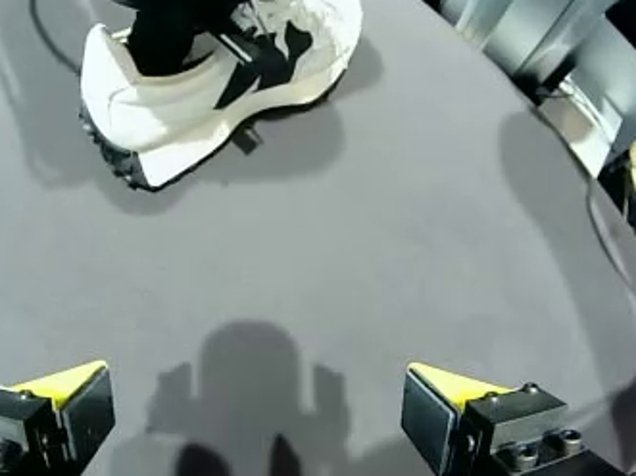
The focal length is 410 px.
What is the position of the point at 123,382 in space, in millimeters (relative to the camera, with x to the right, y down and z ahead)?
(-132, 102, 246)

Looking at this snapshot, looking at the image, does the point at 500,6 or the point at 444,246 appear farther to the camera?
the point at 500,6

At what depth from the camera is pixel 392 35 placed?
434mm

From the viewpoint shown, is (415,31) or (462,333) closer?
(462,333)

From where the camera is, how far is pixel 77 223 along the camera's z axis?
10.93 inches

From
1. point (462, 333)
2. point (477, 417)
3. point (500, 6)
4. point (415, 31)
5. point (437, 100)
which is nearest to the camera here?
point (477, 417)

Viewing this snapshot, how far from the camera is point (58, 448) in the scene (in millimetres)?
66

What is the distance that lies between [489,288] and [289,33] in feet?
0.897

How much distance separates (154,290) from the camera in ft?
0.903

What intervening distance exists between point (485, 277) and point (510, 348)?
68 mm

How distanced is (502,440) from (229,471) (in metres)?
0.232

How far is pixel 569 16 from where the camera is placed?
592mm

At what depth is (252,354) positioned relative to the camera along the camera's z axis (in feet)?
0.906

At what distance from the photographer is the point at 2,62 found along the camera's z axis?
1.016 feet

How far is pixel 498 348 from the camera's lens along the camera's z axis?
0.320 metres

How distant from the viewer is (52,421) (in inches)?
2.60

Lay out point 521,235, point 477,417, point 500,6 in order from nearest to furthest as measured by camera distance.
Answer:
point 477,417 → point 521,235 → point 500,6

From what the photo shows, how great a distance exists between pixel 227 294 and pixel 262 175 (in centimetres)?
10.3

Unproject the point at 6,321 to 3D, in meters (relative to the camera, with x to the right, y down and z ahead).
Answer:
(-0.232, 0.066, 0.236)

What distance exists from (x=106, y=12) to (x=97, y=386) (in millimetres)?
439

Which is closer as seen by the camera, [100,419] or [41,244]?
[100,419]

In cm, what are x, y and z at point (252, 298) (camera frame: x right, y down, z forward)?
(-4.7, 4.4, 29.1)

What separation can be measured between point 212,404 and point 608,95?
1246 mm
